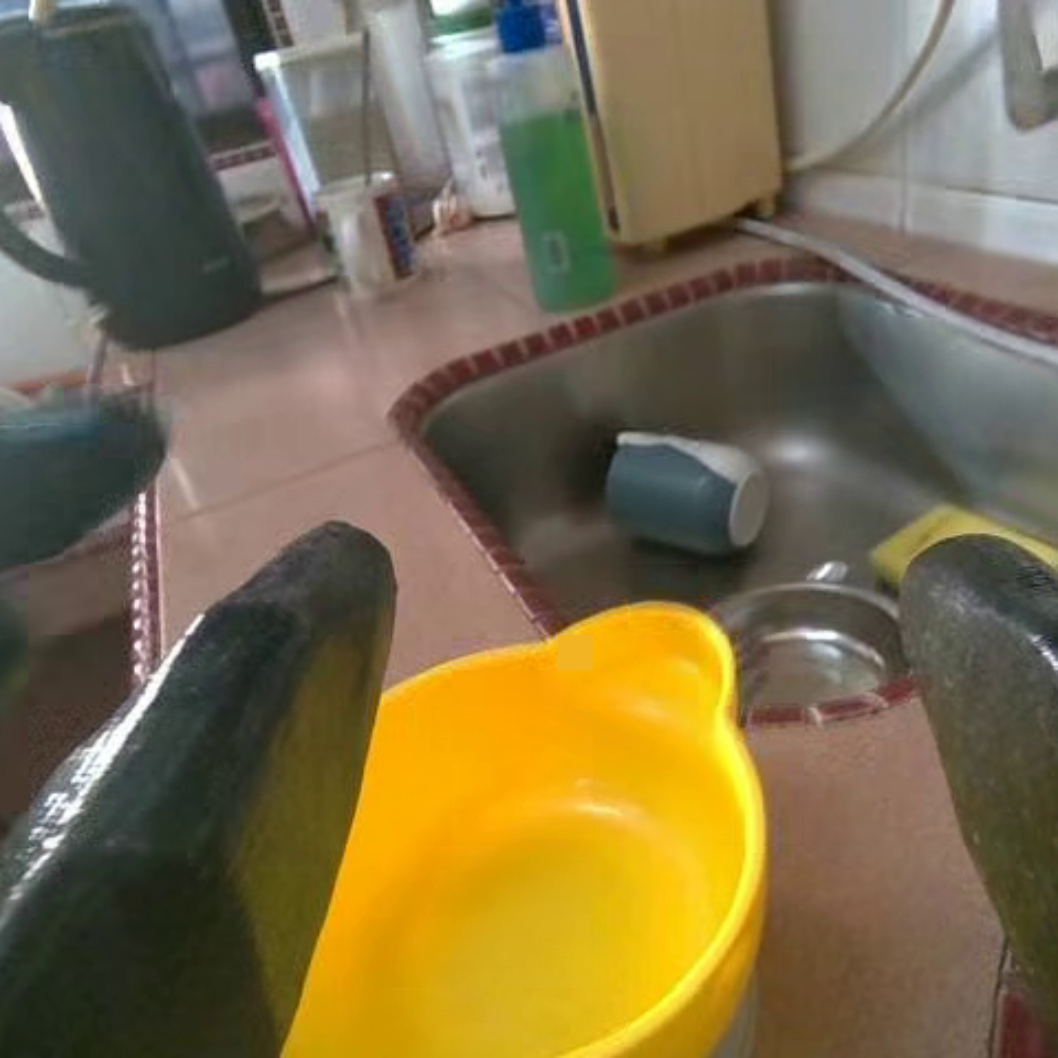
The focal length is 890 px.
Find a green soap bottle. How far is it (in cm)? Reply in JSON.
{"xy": [536, 82], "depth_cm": 58.3}
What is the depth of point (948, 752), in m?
0.09
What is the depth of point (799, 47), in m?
0.69
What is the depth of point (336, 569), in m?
0.09
